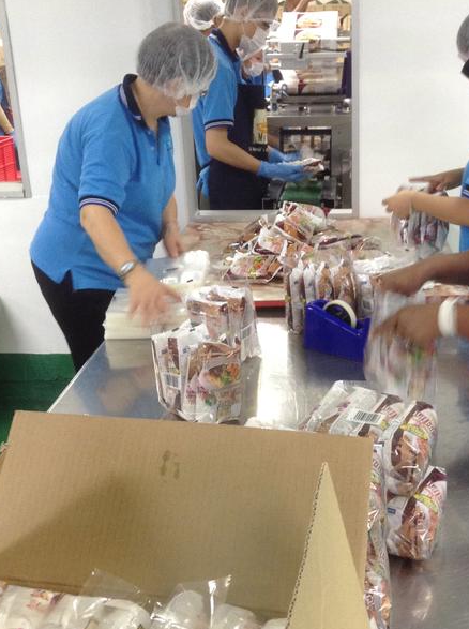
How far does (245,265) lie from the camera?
8.06 ft

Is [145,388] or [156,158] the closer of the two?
[145,388]

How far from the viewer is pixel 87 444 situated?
3.22 feet

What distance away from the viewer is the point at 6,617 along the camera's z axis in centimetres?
93

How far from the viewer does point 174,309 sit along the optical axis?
1918mm

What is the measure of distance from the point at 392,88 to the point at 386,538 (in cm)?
255

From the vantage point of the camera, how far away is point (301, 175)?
3443mm

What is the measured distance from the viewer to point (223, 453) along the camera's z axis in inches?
36.9

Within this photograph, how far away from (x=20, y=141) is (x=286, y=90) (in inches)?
49.0

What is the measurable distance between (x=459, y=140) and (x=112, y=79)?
1572 mm

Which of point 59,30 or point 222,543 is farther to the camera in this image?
point 59,30

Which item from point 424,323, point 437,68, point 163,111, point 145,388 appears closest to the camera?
point 424,323

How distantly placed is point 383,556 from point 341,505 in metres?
0.22

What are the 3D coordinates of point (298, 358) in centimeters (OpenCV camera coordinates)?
(16, 11, 190)

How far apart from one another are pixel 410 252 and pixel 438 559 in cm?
156

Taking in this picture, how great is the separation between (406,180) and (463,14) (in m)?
0.74

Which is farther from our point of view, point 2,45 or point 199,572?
point 2,45

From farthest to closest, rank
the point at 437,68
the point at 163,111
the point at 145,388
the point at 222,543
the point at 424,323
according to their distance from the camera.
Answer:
the point at 437,68, the point at 163,111, the point at 145,388, the point at 424,323, the point at 222,543

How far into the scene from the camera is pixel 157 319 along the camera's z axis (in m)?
1.91

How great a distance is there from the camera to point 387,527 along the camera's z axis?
112 cm

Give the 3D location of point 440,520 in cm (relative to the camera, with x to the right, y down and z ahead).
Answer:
(34, 34, 121)

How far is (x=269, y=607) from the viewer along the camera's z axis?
36.5 inches

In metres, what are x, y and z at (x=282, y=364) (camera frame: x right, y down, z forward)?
(0.12, 0.13, 1.86)
